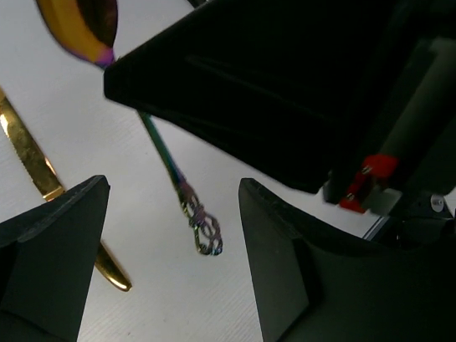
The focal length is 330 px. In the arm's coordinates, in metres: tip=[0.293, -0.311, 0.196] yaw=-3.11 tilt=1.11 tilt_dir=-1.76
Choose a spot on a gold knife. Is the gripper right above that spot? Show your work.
Gold knife: at (38, 166)
Going straight down, the gripper lands at: (103, 195)
Error right in the picture ≈ -0.058 m
Error up in the picture ≈ 0.024 m
Picture right, in the arm's axes = (cos(yaw), sin(yaw)) = (cos(-3.11), sin(-3.11)) = (-1.000, -0.032)
Picture up, in the arm's axes = (-sin(yaw), cos(yaw)) = (0.032, -1.000)
Move = error right · picture right + error up · picture up = -0.058 · (-1.000, -0.032) + 0.024 · (0.032, -1.000) = (0.059, -0.022) m
Goal = tip + move = (0.293, -0.311) + (0.059, -0.022) = (0.352, -0.333) m
Distance to move = √(0.059² + (-0.022)²) = 0.063 m
Lined up (within 0.02 m)? 0.063 ≥ 0.02, so no
